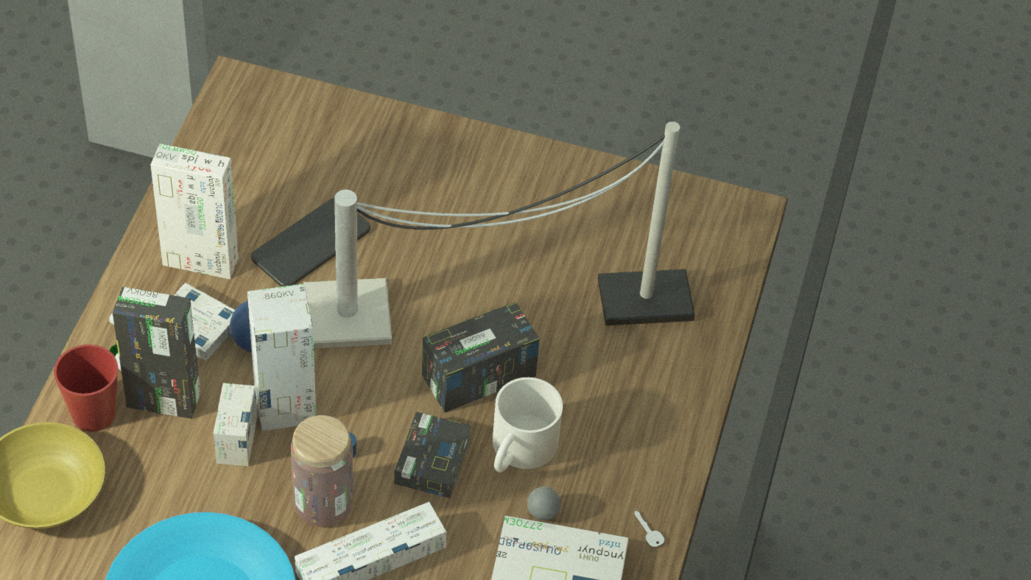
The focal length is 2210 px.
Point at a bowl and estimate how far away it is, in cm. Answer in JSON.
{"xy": [48, 475], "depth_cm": 264.6}
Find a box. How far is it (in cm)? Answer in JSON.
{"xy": [479, 356], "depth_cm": 269.2}
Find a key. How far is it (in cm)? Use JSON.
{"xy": [650, 535], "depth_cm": 263.7}
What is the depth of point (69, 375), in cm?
267.3
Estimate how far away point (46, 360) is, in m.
3.723
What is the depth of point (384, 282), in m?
2.839
